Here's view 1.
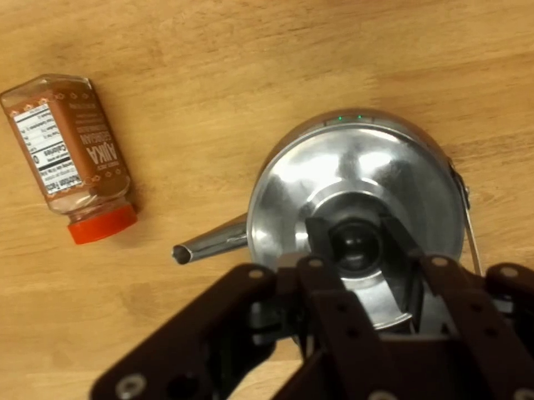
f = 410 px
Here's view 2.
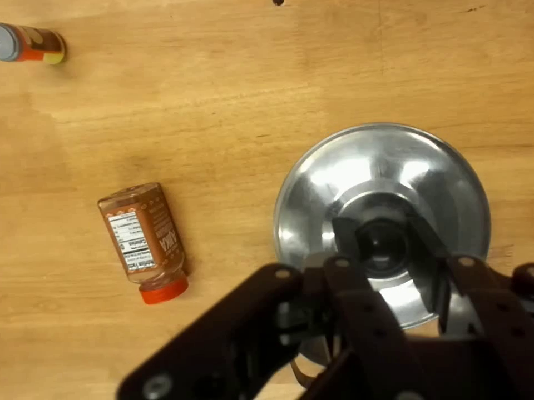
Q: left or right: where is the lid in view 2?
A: left
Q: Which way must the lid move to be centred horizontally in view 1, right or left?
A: left
